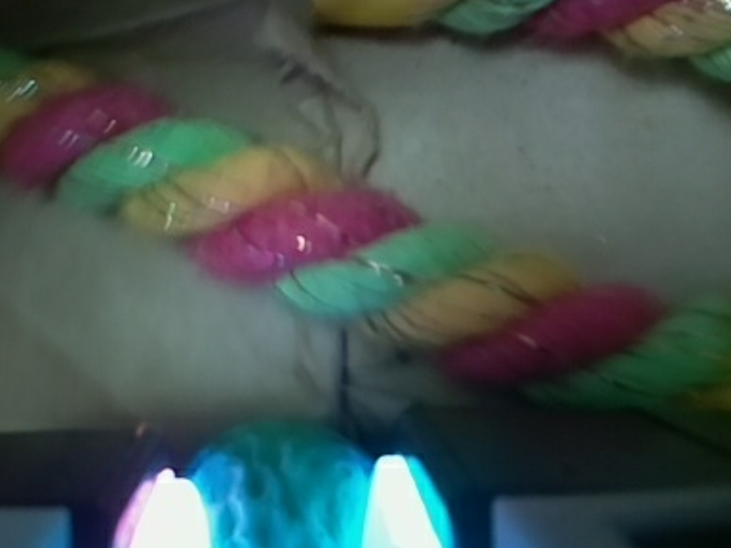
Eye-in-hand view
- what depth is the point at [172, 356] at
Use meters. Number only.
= 0.085
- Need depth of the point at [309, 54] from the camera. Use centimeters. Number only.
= 8.2
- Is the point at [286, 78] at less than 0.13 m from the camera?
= yes
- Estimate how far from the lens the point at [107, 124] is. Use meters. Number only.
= 0.077
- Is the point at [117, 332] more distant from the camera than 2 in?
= yes
